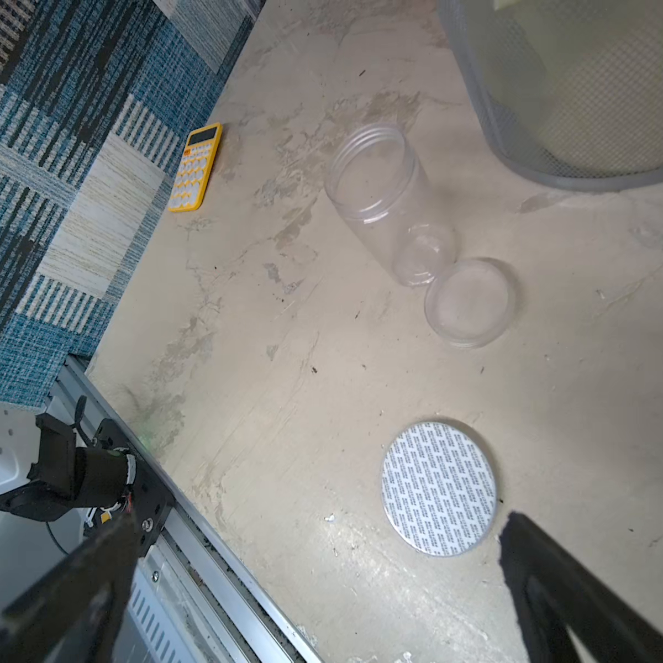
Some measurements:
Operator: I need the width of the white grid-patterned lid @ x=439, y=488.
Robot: I'd estimate 83 millimetres.
